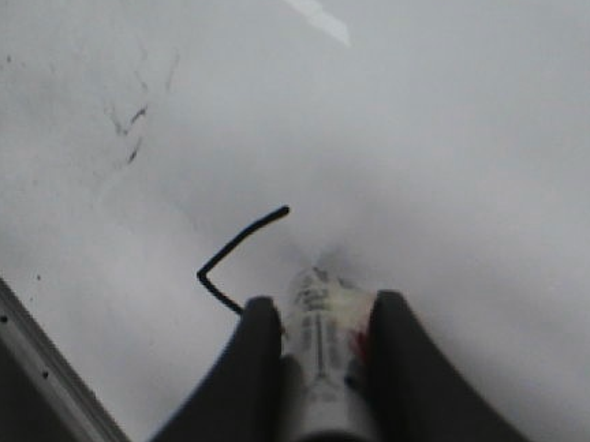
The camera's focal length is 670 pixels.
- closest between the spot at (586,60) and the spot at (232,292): spot at (586,60)
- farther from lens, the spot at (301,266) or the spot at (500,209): spot at (301,266)
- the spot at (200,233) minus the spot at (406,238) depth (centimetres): 4
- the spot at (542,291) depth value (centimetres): 18
